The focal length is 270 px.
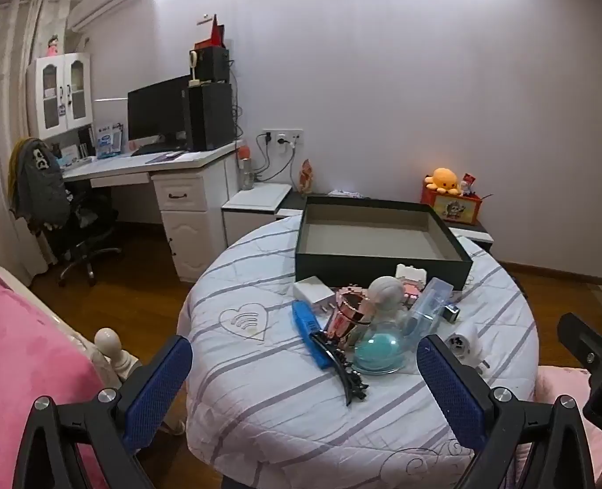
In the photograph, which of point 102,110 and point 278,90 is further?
point 102,110

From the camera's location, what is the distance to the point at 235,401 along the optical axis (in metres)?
0.240

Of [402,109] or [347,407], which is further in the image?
[402,109]

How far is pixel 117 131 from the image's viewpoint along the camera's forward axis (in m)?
1.647

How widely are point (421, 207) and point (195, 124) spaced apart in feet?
3.891

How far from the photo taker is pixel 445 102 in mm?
1232

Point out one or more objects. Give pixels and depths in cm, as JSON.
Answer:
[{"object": "open dark box", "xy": [379, 266], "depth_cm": 37.6}, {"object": "round table", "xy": [265, 418], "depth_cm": 22.3}]

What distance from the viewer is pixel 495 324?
31.2cm

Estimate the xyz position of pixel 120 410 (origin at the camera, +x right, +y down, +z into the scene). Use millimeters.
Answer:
(-51, 46, 53)

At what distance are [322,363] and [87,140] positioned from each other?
259.0 centimetres

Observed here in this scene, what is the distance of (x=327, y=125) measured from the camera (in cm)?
144.8

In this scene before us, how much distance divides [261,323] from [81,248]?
6.057 ft

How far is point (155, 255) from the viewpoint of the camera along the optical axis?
1.755 m

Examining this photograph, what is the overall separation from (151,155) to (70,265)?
107.5 cm

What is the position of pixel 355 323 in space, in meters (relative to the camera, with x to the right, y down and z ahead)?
(0.060, 0.086, 0.284)

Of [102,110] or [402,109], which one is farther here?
[102,110]

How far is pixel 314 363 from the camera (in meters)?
0.280

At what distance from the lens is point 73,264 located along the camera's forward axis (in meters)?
1.489
